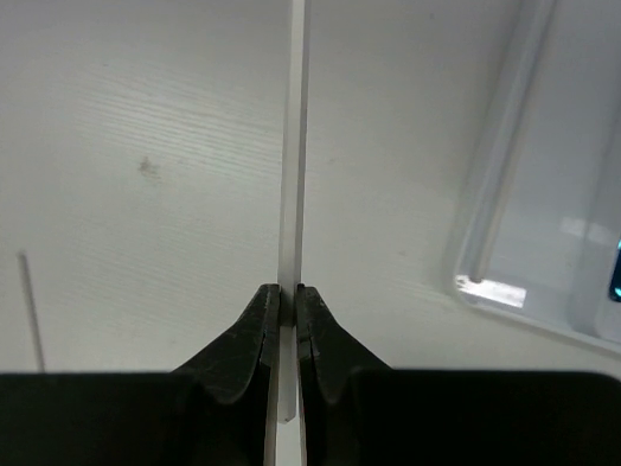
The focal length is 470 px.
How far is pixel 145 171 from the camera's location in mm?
351

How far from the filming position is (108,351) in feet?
1.153

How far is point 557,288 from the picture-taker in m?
0.342

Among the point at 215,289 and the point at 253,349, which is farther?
the point at 215,289

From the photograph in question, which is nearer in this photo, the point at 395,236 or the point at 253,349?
the point at 253,349

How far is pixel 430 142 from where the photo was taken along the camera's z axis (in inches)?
13.63

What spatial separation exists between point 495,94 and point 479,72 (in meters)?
0.020

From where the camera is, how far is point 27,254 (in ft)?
1.158

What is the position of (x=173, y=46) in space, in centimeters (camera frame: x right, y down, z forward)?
(-10.5, -14.2, 35.1)

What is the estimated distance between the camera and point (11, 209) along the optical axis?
0.353m

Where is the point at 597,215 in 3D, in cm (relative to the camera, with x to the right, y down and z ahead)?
(20.5, -1.3, 34.0)

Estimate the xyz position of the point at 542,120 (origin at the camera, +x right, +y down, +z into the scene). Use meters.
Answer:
(0.167, -0.081, 0.343)

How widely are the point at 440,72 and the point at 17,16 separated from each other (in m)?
0.332

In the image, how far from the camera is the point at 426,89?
0.346 meters

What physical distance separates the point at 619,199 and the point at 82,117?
40.0cm

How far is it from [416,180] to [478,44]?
11.0cm

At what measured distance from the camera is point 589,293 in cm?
34.0

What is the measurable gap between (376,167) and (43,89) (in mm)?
266

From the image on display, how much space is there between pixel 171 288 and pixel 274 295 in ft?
0.753

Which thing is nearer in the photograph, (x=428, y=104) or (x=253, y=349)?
(x=253, y=349)

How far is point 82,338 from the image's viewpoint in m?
0.352
